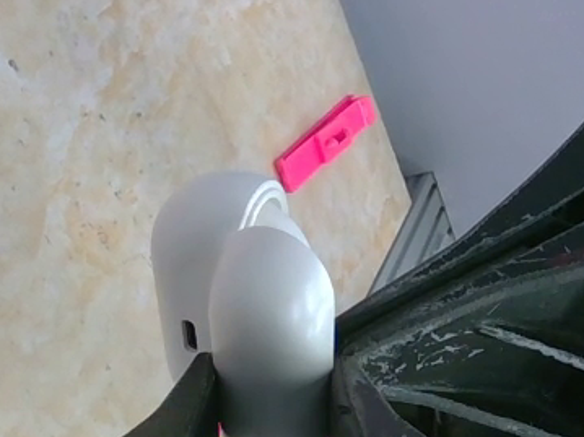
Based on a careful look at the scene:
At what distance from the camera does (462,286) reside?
0.512ft

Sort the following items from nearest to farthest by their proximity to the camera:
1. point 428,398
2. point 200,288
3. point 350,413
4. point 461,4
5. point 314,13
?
point 350,413 < point 200,288 < point 428,398 < point 314,13 < point 461,4

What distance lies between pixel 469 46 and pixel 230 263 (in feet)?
2.024

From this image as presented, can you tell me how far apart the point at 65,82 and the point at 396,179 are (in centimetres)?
41.6

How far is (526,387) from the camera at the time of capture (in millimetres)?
181

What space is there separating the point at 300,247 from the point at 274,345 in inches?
0.70

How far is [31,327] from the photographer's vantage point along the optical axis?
0.320m

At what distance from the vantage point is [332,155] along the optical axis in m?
0.575

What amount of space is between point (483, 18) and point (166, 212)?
591 millimetres

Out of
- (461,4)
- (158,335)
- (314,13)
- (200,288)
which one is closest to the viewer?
(200,288)

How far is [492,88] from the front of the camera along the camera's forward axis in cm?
70.4

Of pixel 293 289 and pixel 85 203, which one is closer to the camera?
pixel 293 289

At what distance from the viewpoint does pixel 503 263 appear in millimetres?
159

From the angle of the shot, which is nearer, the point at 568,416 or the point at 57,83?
the point at 568,416

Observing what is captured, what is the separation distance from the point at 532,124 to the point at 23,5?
1.705 feet

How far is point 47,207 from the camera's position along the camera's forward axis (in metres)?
0.339

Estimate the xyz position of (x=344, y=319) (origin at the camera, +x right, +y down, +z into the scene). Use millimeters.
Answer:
(12, 23, 156)

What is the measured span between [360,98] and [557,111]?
0.204 meters

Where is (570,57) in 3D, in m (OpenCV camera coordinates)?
(0.254, -0.146, 0.661)

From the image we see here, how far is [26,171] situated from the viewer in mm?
332

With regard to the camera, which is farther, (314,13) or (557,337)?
(314,13)

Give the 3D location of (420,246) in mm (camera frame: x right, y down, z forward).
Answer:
(134, 30, 740)

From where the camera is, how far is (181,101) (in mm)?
440
